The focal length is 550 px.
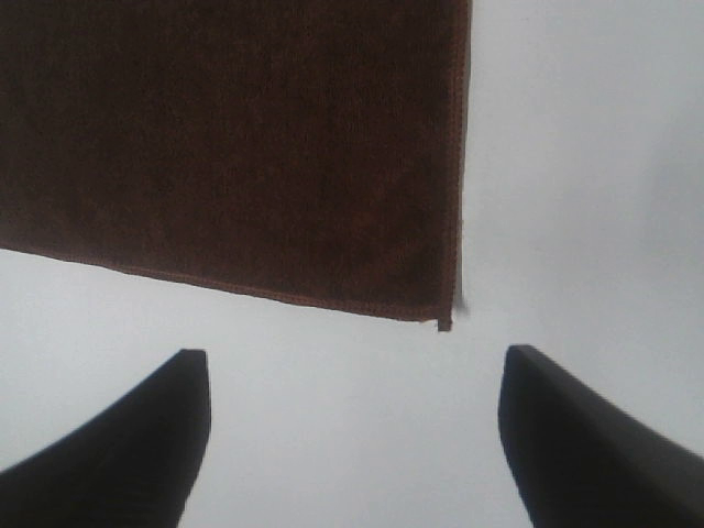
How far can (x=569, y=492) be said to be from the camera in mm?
90

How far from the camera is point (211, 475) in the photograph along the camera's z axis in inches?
11.47

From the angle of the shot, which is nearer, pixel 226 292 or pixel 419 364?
pixel 419 364

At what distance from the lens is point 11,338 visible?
353 mm

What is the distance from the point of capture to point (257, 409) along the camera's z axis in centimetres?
26.8

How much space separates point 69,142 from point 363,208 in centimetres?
17.3

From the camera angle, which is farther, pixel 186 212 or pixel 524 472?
pixel 186 212

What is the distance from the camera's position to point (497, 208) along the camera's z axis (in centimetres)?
19.8

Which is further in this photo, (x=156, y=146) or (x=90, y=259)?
(x=90, y=259)

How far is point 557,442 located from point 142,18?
248 millimetres

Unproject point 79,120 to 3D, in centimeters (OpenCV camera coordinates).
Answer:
(-14.0, -6.4, 28.5)

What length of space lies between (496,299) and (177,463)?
0.443 ft

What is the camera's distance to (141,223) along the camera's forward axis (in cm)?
27.9

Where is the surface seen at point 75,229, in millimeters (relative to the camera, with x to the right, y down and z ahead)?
(-151, -9, 303)

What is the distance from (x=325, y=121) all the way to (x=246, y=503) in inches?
7.71

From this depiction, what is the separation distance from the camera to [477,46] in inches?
7.54

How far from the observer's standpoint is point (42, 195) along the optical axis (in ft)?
1.017

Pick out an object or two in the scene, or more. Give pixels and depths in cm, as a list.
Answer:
- towel [232,132]: 24.3 cm
